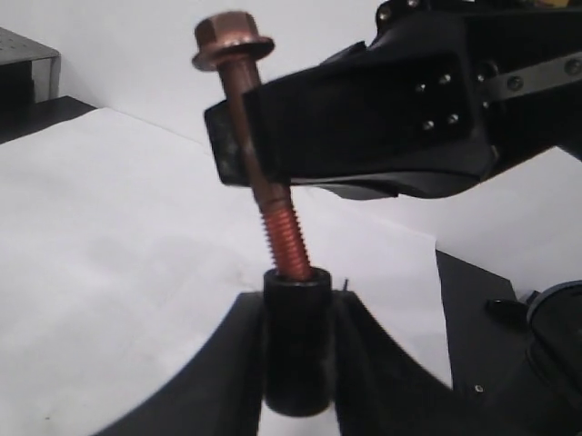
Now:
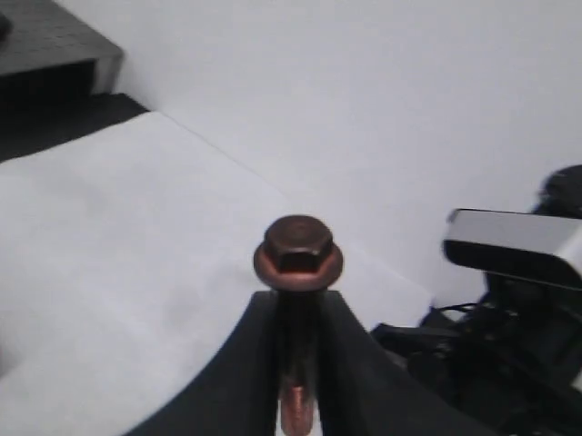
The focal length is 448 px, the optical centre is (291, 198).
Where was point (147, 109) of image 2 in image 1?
[95, 107]
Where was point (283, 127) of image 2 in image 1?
hidden
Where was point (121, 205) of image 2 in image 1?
[80, 196]
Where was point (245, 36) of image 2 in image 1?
[180, 1]
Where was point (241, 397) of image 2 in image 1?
on the gripper
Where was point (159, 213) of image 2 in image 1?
[125, 199]
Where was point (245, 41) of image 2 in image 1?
[182, 6]
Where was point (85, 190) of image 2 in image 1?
[37, 185]
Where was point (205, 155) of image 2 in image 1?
[165, 143]
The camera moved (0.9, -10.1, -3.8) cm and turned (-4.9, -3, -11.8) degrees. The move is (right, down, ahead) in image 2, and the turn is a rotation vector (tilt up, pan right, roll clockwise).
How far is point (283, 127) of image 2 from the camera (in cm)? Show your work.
Same point in image 1: hidden, so can't triangulate
Depth: about 60.9 cm
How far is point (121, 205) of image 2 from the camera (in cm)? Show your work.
Same point in image 1: (80, 196)
Lens distortion: small
With the camera's turn undone = (80, 196) rotated by (4.9, 3, 11.8) degrees = (115, 118)
Shift in y = 118 - 205 = -87 px
Pixels from centre = 118 - 198 = -80 px
Depth = (focal length * move down - pixels from centre * move ahead) / shift = (448 * (-10.1) - (-80) * (-3.8)) / (-87) = (-4524.8 - 304) / (-87) = -4828.8 / (-87) = 55.5 cm
